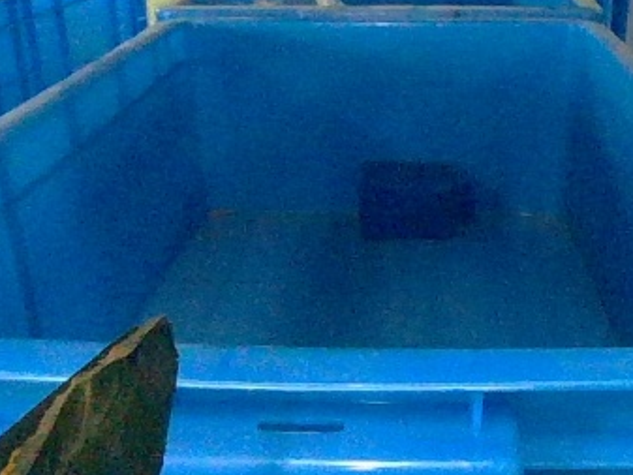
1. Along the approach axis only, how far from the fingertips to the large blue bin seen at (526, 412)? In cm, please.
Close to 5.1 cm.
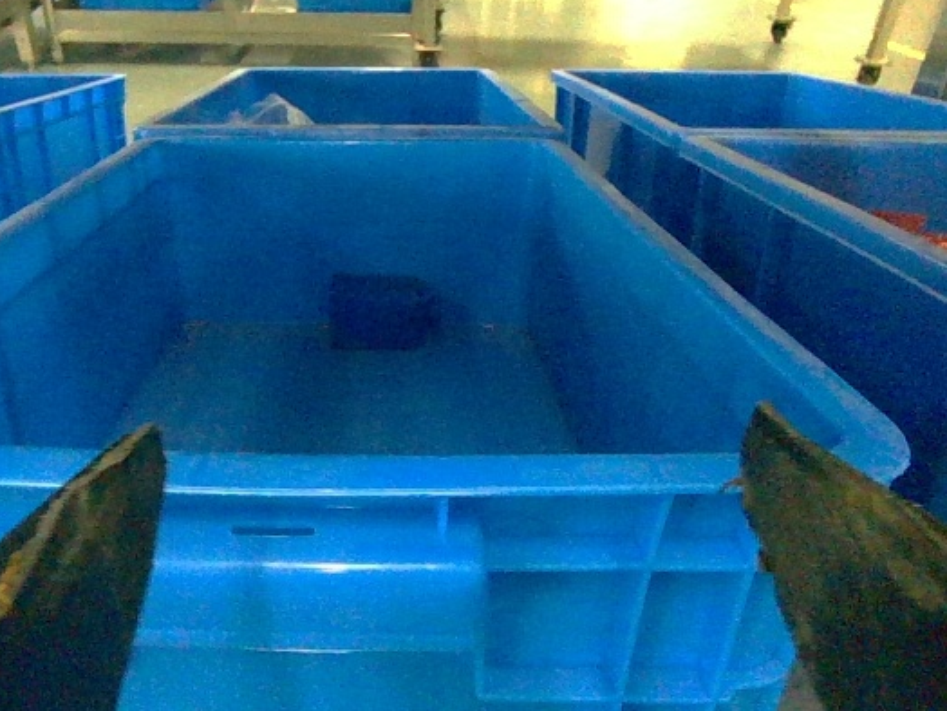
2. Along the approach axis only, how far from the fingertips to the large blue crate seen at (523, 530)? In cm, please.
Close to 5.0 cm.
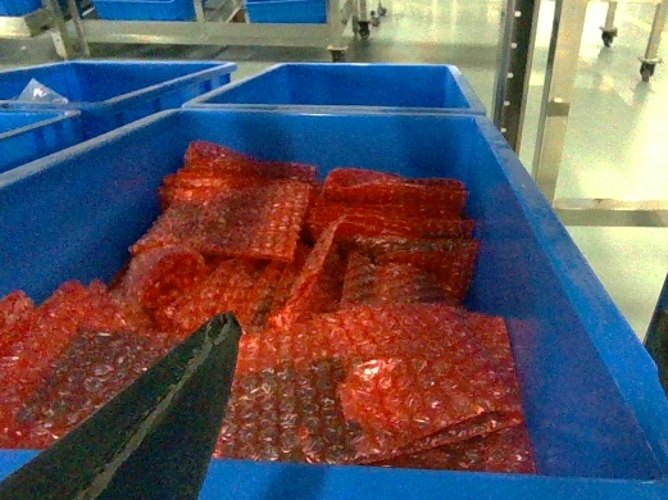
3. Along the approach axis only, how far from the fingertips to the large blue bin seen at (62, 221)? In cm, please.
Close to 24.1 cm.
